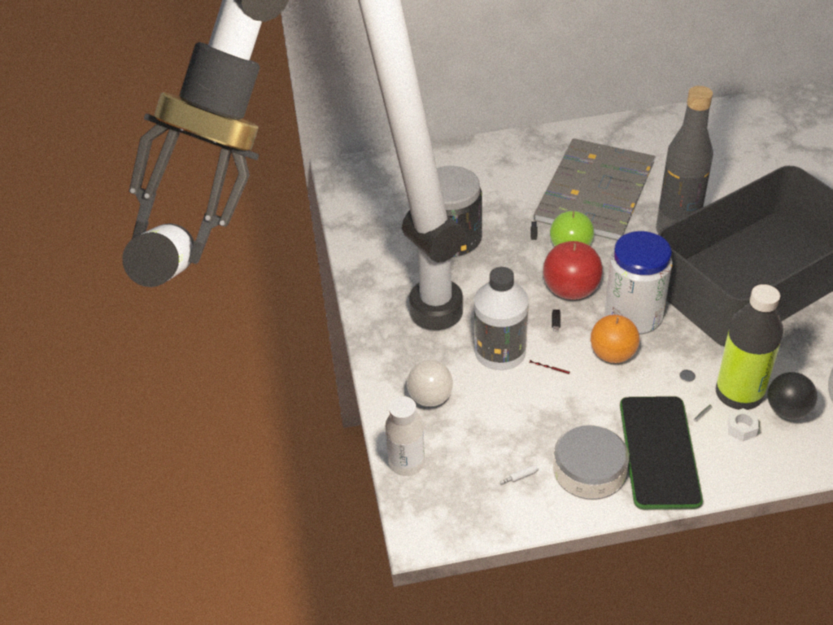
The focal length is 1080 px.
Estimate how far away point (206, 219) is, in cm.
108.1
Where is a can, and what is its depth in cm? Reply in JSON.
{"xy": [590, 461], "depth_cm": 122.7}
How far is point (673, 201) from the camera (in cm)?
147.6
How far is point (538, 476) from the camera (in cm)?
125.9
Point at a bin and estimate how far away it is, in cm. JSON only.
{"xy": [753, 250], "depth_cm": 150.1}
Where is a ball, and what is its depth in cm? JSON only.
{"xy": [429, 382], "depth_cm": 129.8}
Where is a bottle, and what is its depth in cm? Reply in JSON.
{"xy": [500, 321], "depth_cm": 130.8}
